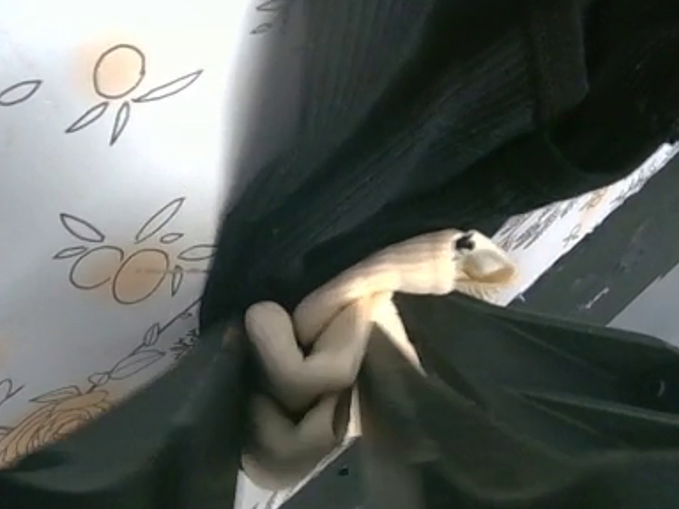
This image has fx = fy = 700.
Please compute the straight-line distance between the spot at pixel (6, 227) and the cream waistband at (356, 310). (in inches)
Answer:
Approximately 2.6in.
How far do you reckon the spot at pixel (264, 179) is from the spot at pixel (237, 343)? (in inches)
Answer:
Estimated: 1.2in.
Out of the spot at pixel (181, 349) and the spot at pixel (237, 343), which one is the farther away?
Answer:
It would be the spot at pixel (181, 349).
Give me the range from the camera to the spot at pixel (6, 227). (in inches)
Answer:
Looks like 4.0in.
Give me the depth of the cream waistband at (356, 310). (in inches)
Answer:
5.4in from the camera.
